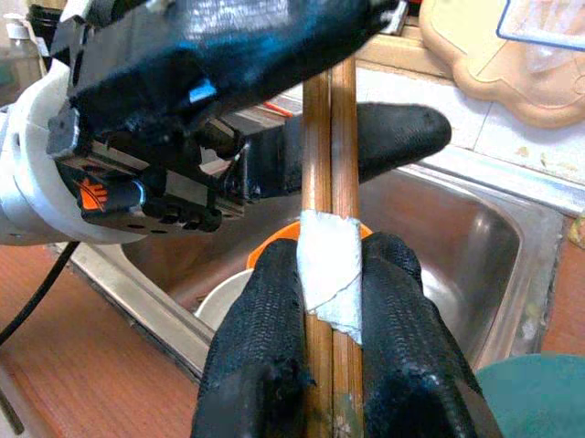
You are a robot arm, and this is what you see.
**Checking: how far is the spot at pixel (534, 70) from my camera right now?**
17.2 inches

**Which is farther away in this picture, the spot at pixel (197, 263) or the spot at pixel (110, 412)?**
the spot at pixel (197, 263)

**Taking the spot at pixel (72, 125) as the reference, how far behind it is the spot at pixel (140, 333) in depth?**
6.5 inches

